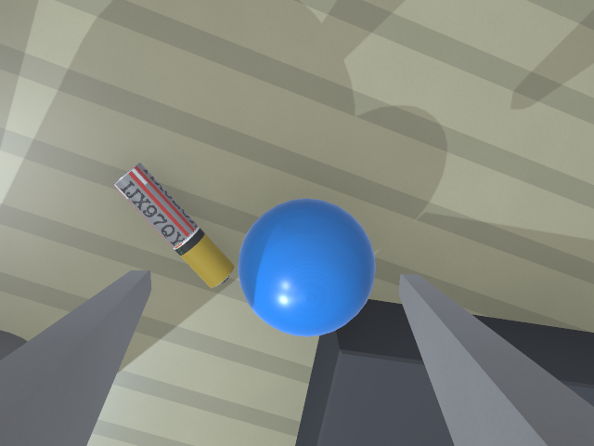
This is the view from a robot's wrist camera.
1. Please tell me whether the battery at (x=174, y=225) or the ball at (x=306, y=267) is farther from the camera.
the battery
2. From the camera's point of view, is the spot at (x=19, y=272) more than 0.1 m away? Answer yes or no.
yes
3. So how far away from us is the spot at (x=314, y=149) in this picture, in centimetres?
about 15.9 cm
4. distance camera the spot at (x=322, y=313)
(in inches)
about 5.3 in
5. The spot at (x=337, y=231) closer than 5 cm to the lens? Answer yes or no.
no
